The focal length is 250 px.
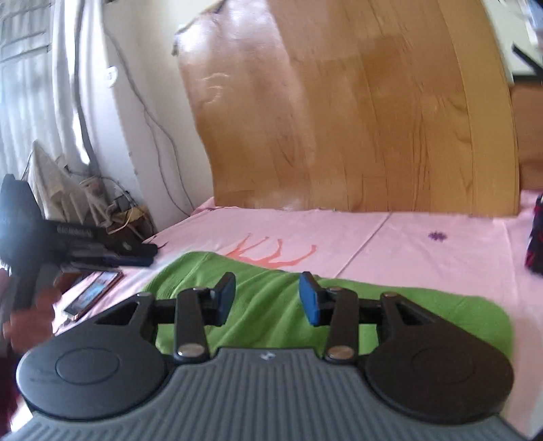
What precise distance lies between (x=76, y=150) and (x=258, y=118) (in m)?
1.044

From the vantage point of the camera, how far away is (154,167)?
2.724 ft

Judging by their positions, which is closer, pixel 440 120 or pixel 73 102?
pixel 440 120

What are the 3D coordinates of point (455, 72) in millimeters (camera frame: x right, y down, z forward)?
(322, -262, 273)

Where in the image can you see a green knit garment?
(265, 292)

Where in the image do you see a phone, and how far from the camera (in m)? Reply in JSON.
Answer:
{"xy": [92, 295], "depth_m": 0.423}

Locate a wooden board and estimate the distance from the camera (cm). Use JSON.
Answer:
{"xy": [356, 119], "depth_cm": 44.1}

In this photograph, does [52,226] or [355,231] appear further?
[355,231]

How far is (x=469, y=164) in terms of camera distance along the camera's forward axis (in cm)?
33.1

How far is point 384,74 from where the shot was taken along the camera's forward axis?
360 millimetres

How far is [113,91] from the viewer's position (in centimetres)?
68.8

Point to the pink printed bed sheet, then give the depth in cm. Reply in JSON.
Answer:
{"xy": [424, 258], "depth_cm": 30.5}

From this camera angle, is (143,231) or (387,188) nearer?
(387,188)

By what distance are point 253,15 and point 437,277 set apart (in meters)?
0.641

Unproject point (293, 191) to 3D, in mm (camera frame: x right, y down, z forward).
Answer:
(75, -92, 628)

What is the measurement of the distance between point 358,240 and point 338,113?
10.12 inches

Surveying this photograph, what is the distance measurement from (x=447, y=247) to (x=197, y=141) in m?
0.743

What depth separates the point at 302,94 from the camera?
19.13 inches

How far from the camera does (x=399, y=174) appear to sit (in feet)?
1.435

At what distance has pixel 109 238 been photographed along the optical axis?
0.229 metres

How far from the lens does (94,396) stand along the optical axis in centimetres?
3.7
